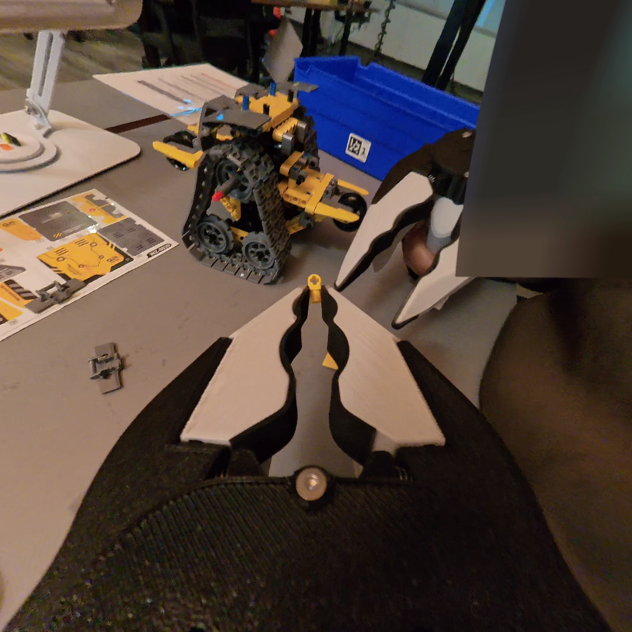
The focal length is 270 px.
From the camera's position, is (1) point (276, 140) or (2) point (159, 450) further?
(1) point (276, 140)

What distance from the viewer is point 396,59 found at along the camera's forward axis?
4.669 m

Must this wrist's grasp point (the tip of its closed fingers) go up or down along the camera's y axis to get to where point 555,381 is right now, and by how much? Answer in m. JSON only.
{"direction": "down", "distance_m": 0.064}

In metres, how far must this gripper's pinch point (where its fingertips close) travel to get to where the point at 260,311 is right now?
0.104

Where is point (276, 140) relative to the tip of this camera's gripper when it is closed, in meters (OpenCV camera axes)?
(-0.032, -0.127, 0.060)

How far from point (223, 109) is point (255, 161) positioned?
0.046 meters

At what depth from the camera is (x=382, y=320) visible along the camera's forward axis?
0.878 feet

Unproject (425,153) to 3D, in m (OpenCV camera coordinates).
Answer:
(0.080, -0.118, 0.194)

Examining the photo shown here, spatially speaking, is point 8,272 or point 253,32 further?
point 253,32

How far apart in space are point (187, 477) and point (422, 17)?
260.36 inches

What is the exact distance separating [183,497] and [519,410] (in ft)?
0.774

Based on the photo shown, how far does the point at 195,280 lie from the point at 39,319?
112 millimetres

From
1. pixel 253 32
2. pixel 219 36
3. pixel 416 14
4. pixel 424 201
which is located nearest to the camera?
pixel 424 201

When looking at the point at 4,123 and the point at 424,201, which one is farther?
the point at 4,123

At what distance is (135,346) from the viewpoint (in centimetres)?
20.1

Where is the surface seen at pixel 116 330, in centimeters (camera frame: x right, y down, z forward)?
(-15.5, 1.1, 20.5)

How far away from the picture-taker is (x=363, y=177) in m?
0.447

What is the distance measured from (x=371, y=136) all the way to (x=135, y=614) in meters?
0.507

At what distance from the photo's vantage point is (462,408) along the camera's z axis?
7.1 centimetres

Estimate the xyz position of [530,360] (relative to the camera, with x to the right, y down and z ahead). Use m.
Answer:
(0.182, 0.038, 0.225)

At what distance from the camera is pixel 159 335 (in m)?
0.209

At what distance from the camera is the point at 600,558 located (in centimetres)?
12.6

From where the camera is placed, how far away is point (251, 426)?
6.6cm

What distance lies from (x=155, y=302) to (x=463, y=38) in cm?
209.7

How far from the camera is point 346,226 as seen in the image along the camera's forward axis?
0.262 m

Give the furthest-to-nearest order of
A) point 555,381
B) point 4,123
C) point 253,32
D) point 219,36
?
1. point 253,32
2. point 219,36
3. point 4,123
4. point 555,381

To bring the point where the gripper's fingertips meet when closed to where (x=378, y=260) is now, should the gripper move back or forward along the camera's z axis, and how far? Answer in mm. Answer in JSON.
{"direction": "forward", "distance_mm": 53}
